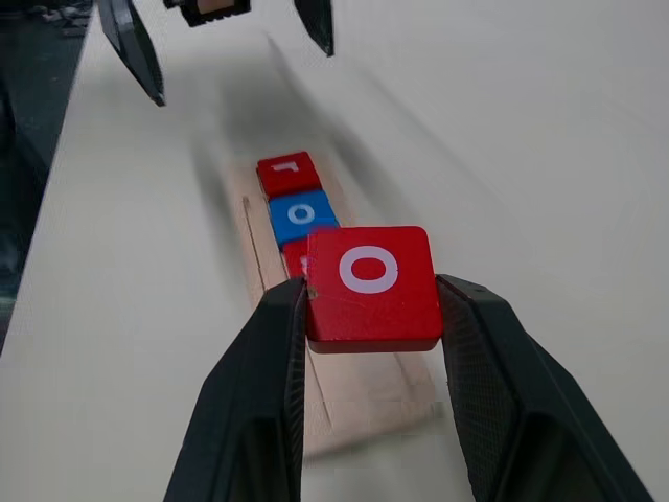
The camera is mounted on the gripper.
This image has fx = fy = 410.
(1) Is the distance from the camera to the spot at pixel [458, 205] greater than the distance to the spot at pixel [347, 350]? True or false?
Solution: true
(2) From the camera, how far is the spot at pixel [253, 249]?
Solution: Estimated at 20.7 cm.
(3) What is the distance between the camera and the spot at pixel [259, 124]?
Solution: 28.3 cm.
(4) Could you work out the distance between the spot at pixel [197, 168] and the spot at pixel [347, 350]?
Solution: I get 19.7 cm.
